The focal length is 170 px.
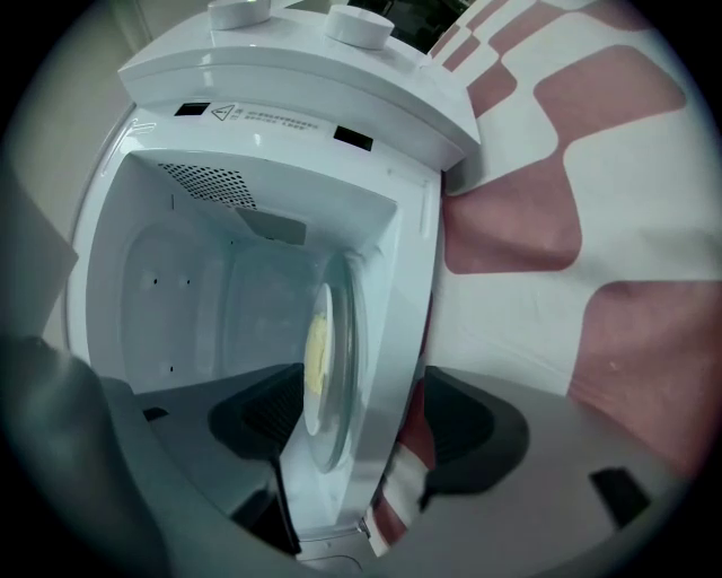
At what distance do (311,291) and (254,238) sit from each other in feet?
0.47

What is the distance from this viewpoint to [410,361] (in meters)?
0.09

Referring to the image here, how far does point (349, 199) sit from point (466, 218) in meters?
0.08

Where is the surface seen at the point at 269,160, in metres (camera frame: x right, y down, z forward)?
(-0.045, -0.061, 0.066)

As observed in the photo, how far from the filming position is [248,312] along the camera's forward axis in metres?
0.28

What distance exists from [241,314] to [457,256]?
34.3cm

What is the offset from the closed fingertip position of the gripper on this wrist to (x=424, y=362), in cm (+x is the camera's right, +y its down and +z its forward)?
(5.2, 0.2, 0.5)

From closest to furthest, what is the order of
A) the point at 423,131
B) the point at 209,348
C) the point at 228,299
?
the point at 423,131
the point at 209,348
the point at 228,299

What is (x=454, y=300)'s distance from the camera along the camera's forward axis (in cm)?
10.2

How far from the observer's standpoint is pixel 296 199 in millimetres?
105

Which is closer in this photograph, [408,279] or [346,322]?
[408,279]

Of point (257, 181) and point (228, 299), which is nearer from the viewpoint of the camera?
point (257, 181)

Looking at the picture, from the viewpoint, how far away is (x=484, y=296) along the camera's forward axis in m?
0.08

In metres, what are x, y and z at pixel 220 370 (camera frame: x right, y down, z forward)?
(-0.267, 0.161, 0.246)

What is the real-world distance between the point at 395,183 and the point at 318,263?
255mm

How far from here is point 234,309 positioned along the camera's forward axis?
0.27 metres

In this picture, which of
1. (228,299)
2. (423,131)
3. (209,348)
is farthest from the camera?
(228,299)

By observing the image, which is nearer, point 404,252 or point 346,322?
point 404,252

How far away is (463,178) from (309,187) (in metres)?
0.11

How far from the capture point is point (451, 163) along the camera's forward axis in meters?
0.09

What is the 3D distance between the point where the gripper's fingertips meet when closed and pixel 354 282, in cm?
6.0

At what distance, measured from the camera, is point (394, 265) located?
0.09 meters

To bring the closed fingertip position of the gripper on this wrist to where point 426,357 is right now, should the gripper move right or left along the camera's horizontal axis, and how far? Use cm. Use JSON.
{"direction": "right", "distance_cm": 5.3}

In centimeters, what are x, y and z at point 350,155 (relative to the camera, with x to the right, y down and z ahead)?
(-0.7, -7.1, 8.0)

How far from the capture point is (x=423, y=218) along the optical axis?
0.10 meters

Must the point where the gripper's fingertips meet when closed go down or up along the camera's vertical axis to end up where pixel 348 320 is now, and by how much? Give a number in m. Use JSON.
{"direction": "up", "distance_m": 0.029}

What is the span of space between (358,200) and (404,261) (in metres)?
0.04
